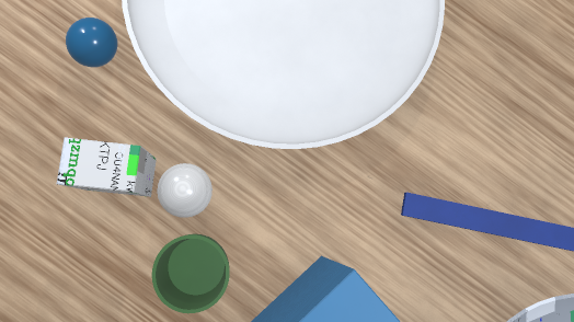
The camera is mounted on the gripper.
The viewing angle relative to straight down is 9 degrees.
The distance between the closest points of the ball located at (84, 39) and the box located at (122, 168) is 67 mm.
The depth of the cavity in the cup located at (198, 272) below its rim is 57 mm.
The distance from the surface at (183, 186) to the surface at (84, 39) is 138 mm.
